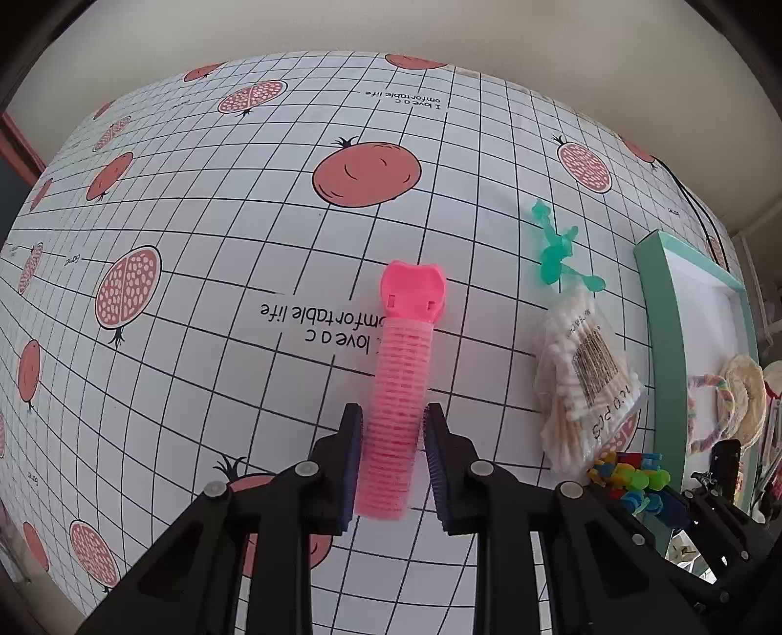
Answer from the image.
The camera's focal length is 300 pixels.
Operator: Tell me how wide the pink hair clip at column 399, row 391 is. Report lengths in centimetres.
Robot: 2 cm.
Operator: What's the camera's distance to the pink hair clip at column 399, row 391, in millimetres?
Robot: 117 mm.
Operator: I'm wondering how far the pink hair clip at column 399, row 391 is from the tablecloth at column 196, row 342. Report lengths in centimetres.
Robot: 11 cm.
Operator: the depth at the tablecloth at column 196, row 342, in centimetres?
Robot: 14 cm.
